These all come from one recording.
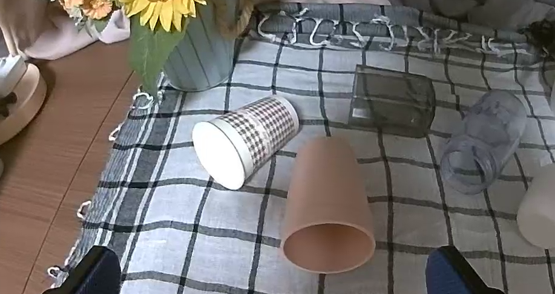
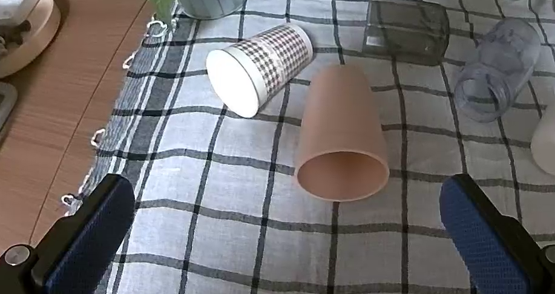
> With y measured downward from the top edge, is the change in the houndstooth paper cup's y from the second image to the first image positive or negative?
positive
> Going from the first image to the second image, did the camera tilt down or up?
down
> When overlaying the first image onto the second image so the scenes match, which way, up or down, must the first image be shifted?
up
